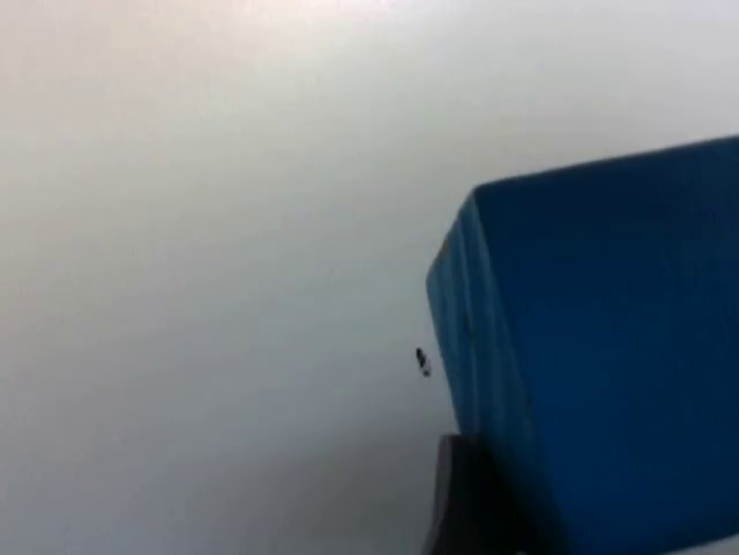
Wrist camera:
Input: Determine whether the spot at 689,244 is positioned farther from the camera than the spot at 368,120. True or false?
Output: False.
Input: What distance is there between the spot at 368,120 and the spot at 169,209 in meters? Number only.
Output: 0.059
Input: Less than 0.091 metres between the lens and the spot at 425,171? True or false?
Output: False.
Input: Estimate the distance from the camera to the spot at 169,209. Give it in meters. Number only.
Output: 0.185
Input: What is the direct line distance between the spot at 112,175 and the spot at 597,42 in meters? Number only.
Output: 0.140
